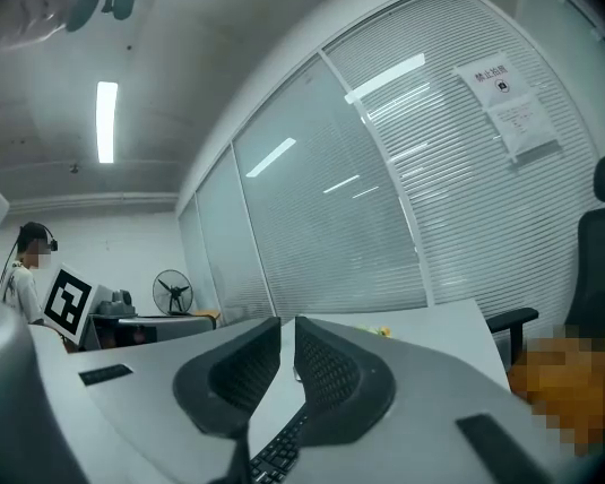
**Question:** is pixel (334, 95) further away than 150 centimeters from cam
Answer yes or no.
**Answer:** No.

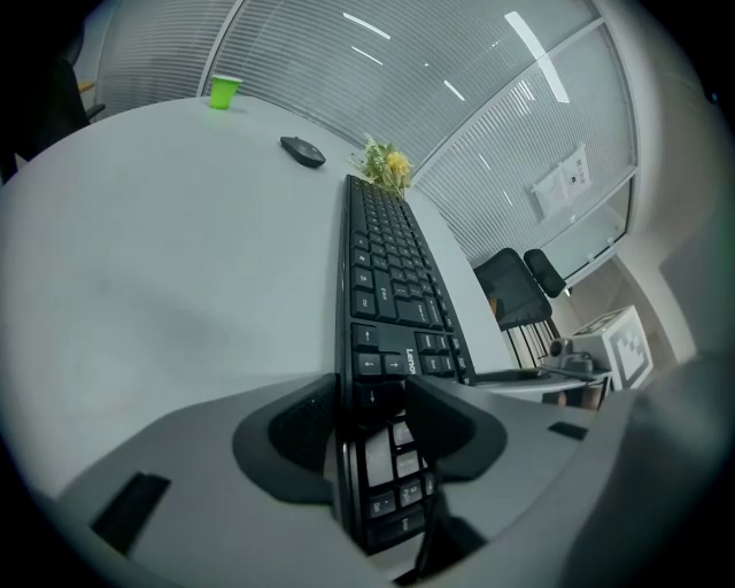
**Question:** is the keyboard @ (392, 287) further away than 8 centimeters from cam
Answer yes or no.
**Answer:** Yes.

